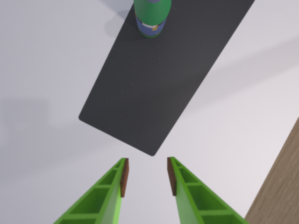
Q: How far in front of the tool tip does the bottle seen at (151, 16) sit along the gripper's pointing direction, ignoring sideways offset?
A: Roughly 16.7cm.
